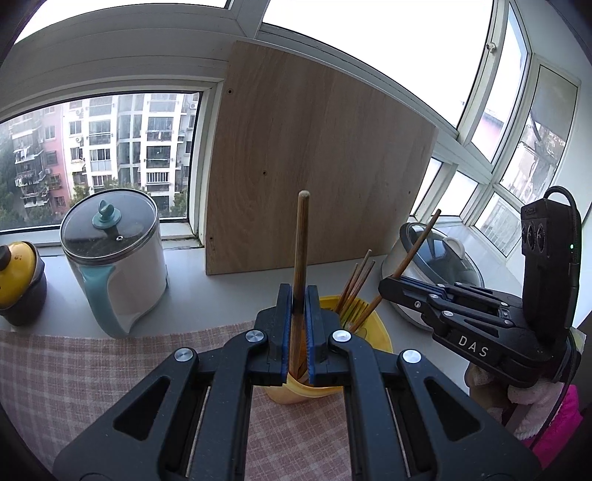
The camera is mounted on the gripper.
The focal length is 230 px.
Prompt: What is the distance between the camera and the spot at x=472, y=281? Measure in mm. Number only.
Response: 405

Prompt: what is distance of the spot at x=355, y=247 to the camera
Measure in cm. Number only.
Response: 57.0

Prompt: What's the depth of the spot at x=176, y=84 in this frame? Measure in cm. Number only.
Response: 26.6

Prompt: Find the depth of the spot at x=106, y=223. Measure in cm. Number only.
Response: 23.0

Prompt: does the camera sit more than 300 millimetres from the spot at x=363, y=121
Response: Yes.

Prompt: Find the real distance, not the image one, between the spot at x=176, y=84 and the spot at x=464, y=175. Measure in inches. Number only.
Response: 51.8

